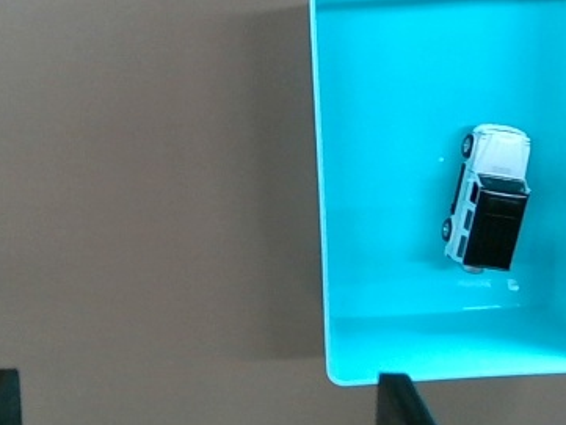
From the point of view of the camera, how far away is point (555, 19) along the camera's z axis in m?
0.538

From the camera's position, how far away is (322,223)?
1.609ft

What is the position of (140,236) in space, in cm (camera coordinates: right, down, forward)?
(-13.7, 2.2, 57.7)

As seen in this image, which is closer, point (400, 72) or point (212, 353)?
point (400, 72)

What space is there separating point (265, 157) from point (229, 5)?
14.1cm

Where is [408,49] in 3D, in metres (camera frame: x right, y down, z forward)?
(0.111, -0.146, 0.539)

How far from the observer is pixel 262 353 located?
0.616 metres

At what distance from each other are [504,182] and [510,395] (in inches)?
9.27

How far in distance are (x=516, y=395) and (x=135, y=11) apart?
52.7 cm

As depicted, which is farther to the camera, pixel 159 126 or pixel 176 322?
pixel 176 322

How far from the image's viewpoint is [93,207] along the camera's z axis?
0.567m

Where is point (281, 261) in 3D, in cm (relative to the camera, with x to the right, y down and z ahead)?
(-0.2, 4.6, 59.0)

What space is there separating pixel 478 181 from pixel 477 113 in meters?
0.067

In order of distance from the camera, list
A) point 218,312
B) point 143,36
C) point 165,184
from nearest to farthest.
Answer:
point 143,36
point 165,184
point 218,312

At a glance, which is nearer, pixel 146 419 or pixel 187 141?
pixel 187 141

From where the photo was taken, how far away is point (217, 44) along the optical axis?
0.530m

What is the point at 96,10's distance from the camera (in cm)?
51.7

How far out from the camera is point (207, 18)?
0.523 metres

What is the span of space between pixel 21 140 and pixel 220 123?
18.7 cm

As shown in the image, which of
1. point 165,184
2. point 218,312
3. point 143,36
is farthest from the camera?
point 218,312

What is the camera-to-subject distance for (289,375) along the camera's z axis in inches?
24.55

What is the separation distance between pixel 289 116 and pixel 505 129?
0.631ft

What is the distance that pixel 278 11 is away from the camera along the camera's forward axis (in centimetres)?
52.5
